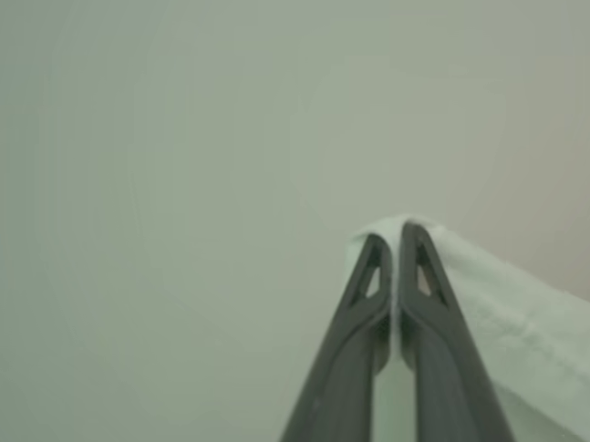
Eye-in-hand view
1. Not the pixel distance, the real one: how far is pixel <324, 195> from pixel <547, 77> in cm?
19.5 cm or so.
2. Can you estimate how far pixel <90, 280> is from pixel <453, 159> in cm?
It comes to 26.4 cm.
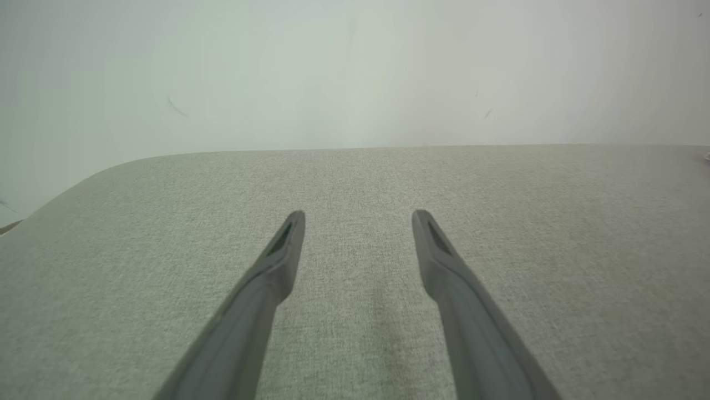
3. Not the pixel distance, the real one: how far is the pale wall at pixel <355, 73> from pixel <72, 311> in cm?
43.7 cm or so.
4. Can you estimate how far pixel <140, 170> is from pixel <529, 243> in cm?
It comes to 39.1 cm.
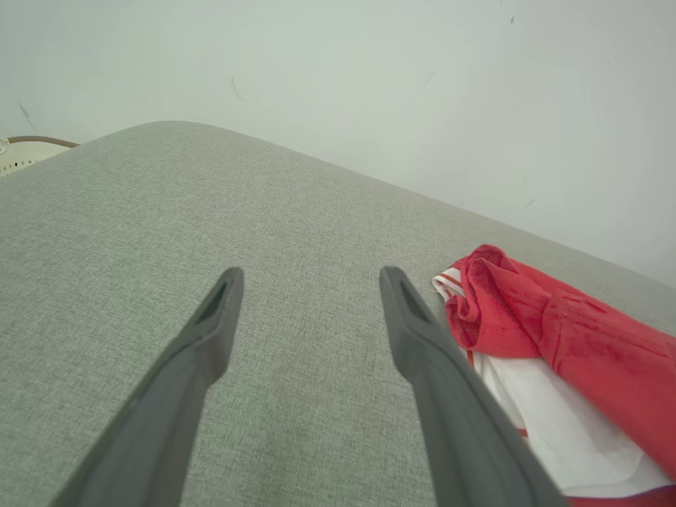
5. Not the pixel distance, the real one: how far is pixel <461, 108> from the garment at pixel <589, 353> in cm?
46.6 cm or so.
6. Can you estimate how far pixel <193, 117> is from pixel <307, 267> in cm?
It comes to 49.9 cm.
